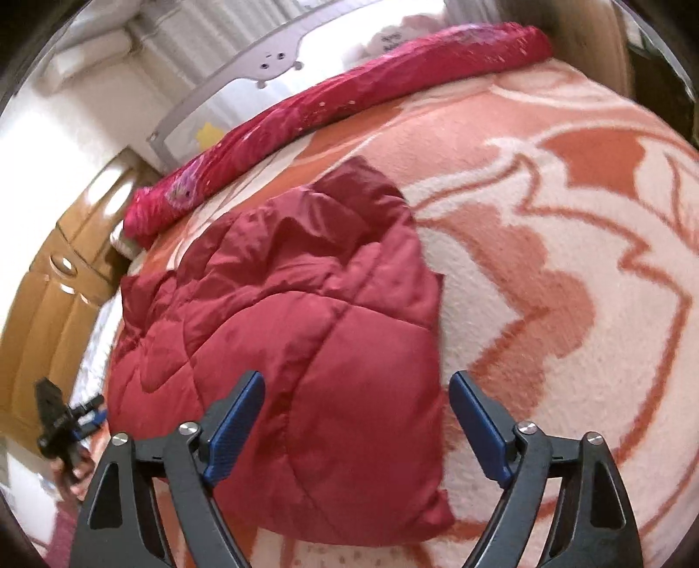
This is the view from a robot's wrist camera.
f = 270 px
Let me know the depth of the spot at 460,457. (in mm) 147 mm.
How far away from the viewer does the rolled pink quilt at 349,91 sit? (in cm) 56.7 cm.
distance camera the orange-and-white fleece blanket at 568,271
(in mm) 173 mm.
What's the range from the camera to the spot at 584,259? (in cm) 16.7 cm.
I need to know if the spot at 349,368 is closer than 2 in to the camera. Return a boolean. False
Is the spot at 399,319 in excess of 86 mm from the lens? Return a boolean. True
